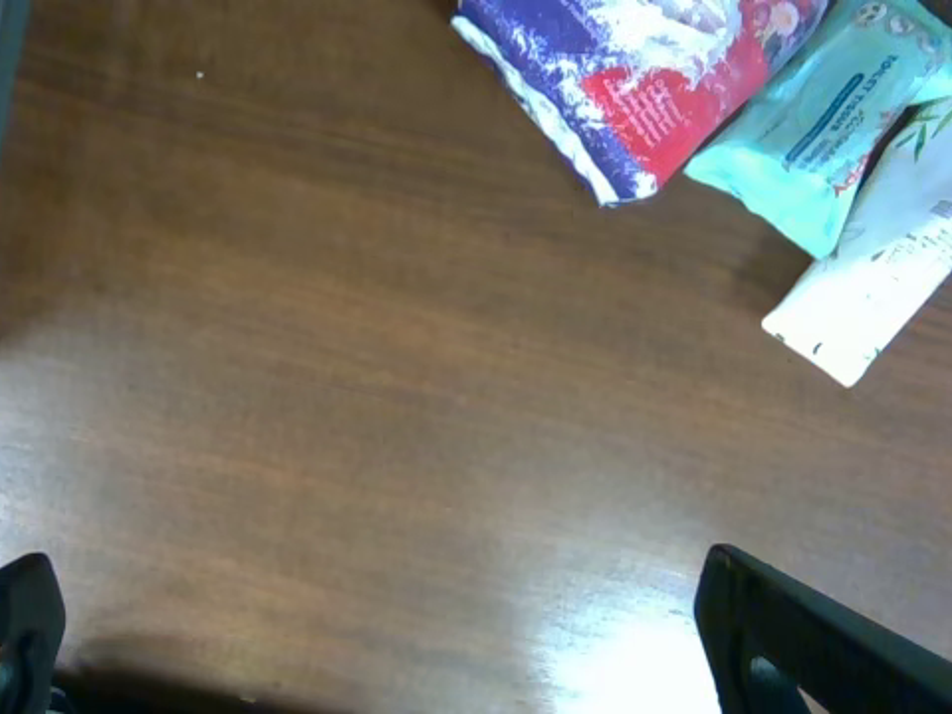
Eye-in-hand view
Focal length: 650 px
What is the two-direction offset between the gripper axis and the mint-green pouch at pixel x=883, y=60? right 23.9 centimeters and up 6.6 centimeters
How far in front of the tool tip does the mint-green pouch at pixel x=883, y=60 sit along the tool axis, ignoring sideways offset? 26.7 centimeters
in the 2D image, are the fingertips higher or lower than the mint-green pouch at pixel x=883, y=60 lower
